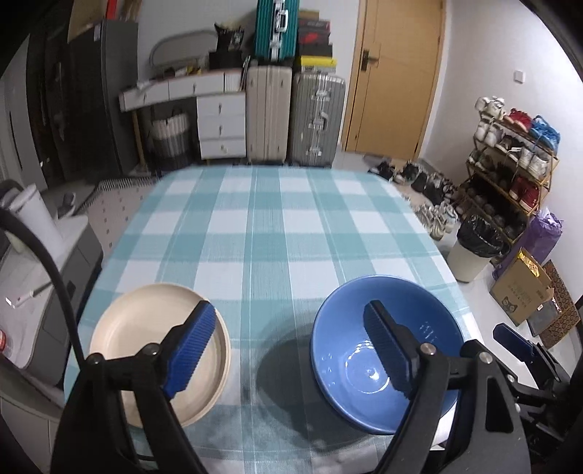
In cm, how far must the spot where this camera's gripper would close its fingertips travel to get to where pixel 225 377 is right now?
14.1

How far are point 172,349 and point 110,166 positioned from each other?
206.7cm

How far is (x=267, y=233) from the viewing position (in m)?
0.421

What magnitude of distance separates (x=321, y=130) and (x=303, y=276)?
53.60 inches

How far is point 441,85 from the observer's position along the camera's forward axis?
1.467 metres

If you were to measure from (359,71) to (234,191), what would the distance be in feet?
6.043

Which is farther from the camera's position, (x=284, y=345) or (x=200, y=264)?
(x=200, y=264)

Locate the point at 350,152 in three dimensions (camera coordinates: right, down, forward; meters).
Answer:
(0.606, -0.898, 2.061)

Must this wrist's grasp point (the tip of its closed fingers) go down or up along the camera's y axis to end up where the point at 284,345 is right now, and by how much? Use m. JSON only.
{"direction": "down", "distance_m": 0.099}

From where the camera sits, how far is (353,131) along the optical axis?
1.904 metres

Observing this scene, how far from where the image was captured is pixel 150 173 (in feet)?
4.944

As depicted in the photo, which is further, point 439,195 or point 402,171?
point 402,171

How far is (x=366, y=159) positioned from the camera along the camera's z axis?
6.409ft

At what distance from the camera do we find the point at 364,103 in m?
1.706

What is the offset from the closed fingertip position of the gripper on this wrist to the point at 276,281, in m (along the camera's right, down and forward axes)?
(-0.021, 0.026, 0.213)

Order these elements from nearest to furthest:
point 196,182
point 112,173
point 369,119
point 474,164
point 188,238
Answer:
1. point 188,238
2. point 196,182
3. point 474,164
4. point 112,173
5. point 369,119

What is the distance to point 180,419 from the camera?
0.157 meters

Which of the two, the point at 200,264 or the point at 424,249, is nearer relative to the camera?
the point at 200,264

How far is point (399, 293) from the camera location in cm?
23.4

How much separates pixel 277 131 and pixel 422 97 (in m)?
1.594

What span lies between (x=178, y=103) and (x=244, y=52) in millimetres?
781

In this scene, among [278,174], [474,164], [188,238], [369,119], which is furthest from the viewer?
[369,119]

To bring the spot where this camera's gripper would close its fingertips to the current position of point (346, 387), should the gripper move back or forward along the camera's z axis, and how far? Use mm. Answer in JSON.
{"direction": "forward", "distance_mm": 78}

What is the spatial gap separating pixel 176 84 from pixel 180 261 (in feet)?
4.685

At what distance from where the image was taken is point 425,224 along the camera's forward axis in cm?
113.2

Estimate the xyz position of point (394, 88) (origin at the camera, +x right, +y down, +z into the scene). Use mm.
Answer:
(980, -1451, 1576)

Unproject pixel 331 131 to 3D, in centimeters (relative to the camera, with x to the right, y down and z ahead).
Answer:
(29.0, -78.0, 143.4)
